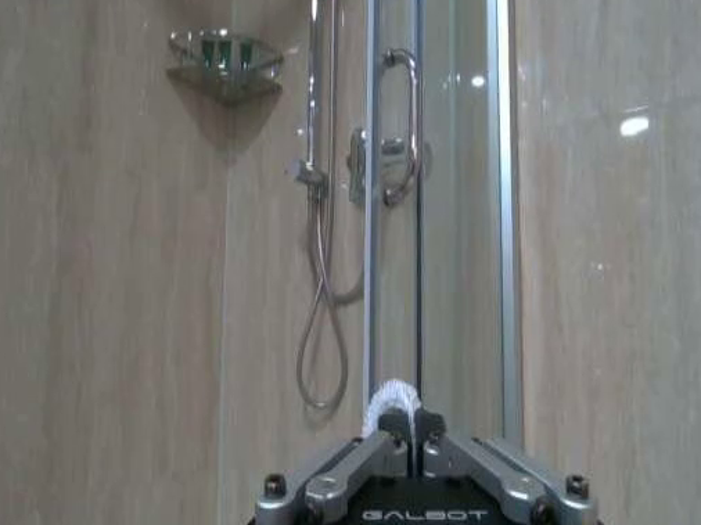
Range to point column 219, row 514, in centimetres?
About 130.9 cm
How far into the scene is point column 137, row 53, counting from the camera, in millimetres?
About 1251 mm
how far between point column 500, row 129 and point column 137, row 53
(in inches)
About 37.5 in
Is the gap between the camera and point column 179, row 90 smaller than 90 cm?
No
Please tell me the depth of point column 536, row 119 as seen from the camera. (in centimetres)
About 92.5 cm
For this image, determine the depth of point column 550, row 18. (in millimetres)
About 927 mm
